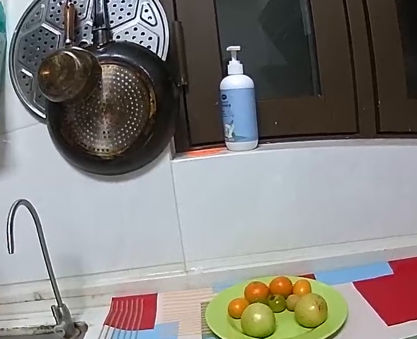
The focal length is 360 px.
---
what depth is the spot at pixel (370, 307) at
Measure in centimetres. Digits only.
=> 51.2
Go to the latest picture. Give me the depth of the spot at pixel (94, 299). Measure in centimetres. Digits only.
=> 63.3
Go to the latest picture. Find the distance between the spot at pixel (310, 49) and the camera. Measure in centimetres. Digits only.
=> 68.5
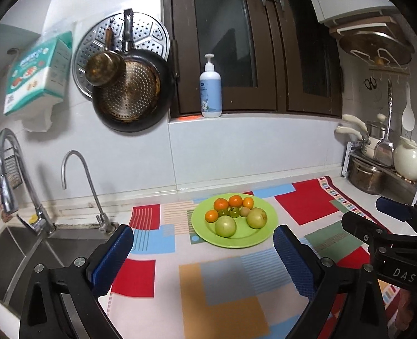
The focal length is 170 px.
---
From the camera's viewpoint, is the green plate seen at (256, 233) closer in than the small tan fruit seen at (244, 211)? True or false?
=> True
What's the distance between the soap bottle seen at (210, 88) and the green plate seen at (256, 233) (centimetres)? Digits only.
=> 39.1
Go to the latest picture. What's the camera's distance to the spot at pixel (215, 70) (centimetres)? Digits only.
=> 48.5
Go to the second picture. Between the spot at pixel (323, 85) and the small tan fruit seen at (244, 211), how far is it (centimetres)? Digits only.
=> 63.0
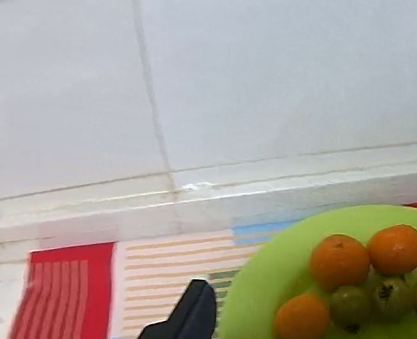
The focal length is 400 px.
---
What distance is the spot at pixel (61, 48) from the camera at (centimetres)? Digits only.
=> 26.3
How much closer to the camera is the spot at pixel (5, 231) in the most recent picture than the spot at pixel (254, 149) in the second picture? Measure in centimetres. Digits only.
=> 18.0
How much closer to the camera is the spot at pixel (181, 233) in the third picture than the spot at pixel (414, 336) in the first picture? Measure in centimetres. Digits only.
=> 8.1
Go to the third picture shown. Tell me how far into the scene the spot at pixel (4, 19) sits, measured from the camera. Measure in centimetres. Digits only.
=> 24.8
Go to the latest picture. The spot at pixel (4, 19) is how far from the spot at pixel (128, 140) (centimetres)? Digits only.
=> 13.8
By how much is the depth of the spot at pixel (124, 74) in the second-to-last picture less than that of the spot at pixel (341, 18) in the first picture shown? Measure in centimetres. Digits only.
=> 33.6
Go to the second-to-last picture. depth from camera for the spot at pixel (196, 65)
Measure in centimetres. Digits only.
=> 45.7
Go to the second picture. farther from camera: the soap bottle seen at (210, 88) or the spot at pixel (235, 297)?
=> soap bottle seen at (210, 88)
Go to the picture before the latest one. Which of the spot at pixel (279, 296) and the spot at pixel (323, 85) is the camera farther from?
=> spot at pixel (323, 85)
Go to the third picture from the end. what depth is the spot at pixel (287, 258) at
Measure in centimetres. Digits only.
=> 64.7
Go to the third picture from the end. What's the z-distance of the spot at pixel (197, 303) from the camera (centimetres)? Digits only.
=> 59.4
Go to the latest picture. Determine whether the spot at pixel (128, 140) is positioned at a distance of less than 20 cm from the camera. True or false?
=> False
